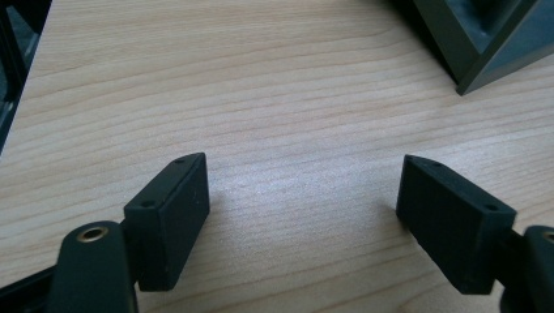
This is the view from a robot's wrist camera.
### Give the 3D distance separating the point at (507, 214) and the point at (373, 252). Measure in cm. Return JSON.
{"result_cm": 4.9}

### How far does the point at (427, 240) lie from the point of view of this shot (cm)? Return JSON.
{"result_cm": 7.9}

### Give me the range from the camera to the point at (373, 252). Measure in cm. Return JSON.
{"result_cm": 10.1}

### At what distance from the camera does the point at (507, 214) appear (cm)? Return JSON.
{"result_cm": 6.0}

